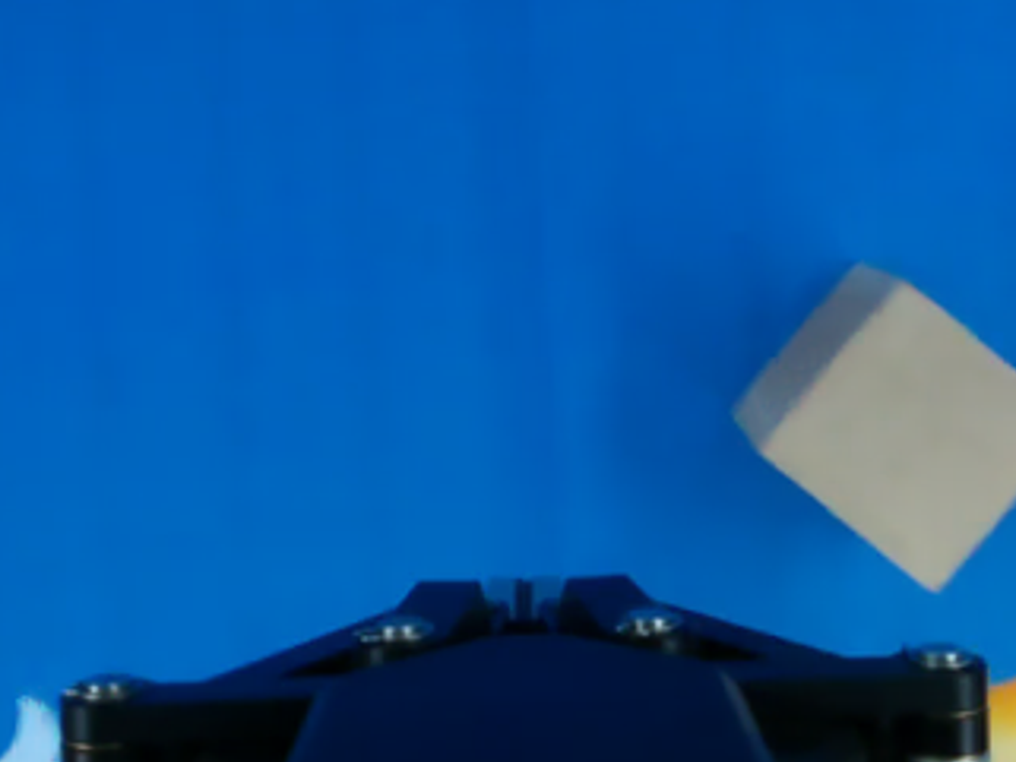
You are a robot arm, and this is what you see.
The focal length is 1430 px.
Operator: check: width of the block < 200 mm? Answer yes or no.
Robot: Yes.
Operator: Find the depth of the block.
Robot: About 371 mm.
